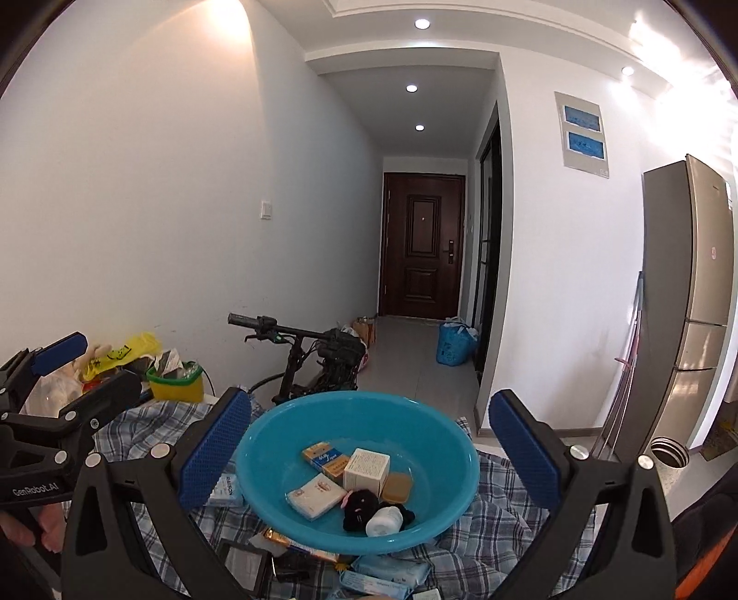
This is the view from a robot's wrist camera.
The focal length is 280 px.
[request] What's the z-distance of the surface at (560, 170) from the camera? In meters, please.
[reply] 1.142m
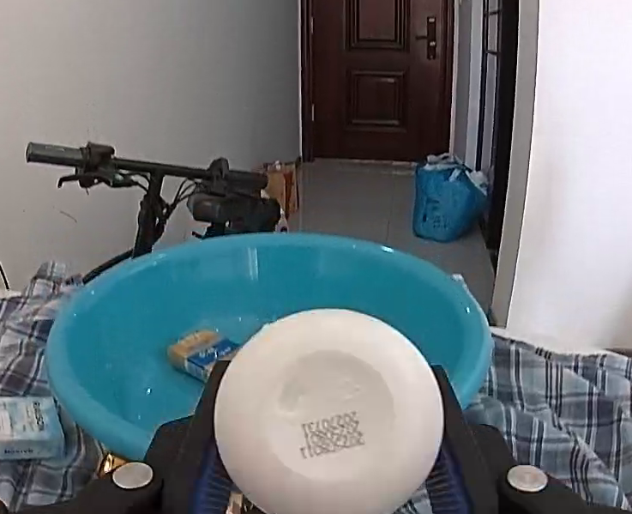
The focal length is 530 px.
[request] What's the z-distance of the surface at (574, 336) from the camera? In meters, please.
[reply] 1.679m
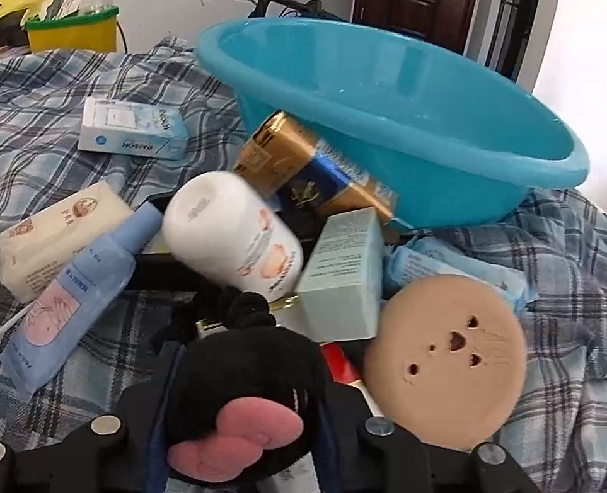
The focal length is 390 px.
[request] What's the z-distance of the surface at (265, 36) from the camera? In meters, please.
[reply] 0.360m
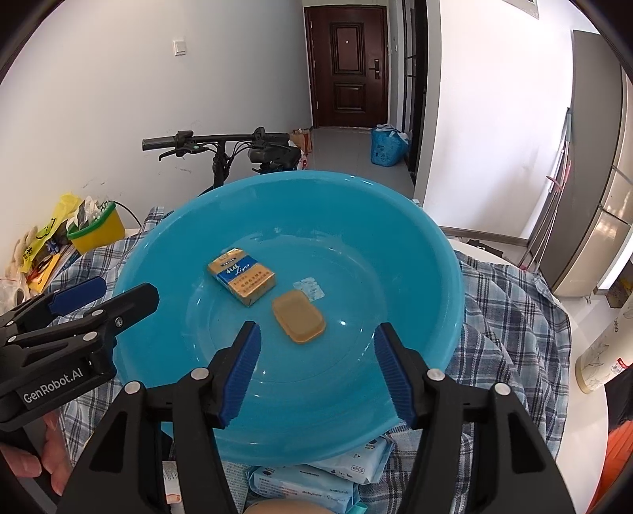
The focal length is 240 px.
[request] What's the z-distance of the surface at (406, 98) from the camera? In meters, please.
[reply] 2.093m
